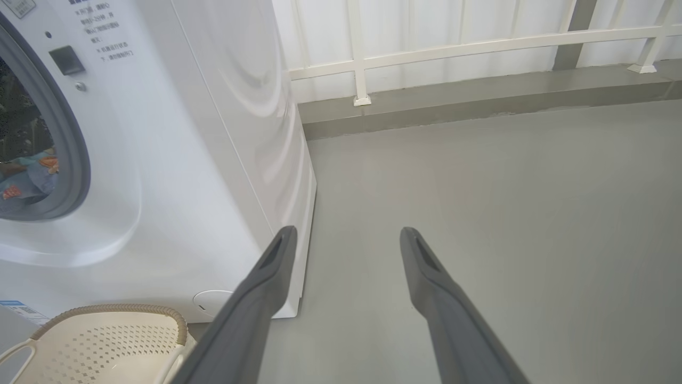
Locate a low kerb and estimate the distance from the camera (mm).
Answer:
[479, 107], 998 mm

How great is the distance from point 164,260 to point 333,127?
2.742 ft

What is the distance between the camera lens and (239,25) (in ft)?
1.186

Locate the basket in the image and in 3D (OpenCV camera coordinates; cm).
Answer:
[107,342], at (-42.9, 24.1, 47.5)

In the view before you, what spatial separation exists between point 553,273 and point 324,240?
0.486 m

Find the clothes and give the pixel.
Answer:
[26, 176]

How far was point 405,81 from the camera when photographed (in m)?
1.169

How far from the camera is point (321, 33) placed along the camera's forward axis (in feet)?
3.384

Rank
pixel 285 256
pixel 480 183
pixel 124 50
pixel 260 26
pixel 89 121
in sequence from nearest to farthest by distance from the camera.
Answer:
pixel 285 256 < pixel 124 50 < pixel 89 121 < pixel 260 26 < pixel 480 183

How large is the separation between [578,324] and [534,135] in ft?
2.309

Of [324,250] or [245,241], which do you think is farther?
[324,250]

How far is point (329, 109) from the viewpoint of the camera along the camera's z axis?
1118 millimetres

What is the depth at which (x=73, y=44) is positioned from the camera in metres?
0.215

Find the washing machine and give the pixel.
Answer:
[186,160]

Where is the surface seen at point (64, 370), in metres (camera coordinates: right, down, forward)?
(-0.475, 0.274, 0.432)

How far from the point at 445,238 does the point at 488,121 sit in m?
0.666

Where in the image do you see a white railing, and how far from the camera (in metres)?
(453, 48), 1.003 metres

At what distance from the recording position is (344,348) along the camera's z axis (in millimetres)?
457

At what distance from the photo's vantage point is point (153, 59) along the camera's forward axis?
0.208 m

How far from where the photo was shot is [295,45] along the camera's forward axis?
105.2cm

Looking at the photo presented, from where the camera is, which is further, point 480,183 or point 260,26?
point 480,183

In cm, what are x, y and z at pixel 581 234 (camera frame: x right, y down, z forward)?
(53.4, 4.7, 55.4)
